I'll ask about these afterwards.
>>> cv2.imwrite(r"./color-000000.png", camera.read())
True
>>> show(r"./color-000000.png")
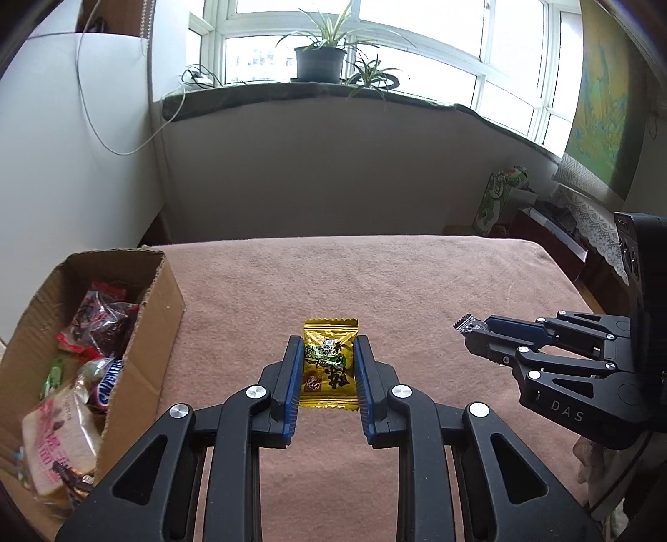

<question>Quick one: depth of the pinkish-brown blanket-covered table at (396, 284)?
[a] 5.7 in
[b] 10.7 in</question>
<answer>b</answer>
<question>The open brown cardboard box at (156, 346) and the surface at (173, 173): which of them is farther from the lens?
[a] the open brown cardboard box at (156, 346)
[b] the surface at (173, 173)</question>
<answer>b</answer>
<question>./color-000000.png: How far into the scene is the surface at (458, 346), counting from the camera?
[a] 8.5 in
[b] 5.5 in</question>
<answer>a</answer>
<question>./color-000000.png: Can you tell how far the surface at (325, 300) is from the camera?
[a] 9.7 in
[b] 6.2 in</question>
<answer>a</answer>
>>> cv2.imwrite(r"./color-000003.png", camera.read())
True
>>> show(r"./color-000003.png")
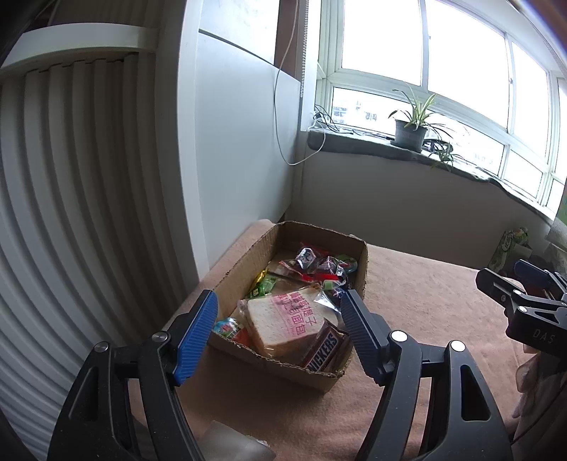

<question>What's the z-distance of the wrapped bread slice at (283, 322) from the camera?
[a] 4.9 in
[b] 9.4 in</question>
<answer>b</answer>
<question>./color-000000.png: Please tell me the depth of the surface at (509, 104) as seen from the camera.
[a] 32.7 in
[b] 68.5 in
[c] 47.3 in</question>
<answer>c</answer>
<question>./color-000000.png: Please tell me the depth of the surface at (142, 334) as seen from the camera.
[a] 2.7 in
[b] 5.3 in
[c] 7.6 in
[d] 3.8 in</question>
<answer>b</answer>
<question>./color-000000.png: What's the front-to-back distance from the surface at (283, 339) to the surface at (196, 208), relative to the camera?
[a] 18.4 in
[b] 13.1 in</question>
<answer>a</answer>
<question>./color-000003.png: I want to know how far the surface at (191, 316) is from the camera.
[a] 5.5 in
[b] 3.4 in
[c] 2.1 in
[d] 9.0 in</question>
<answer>b</answer>
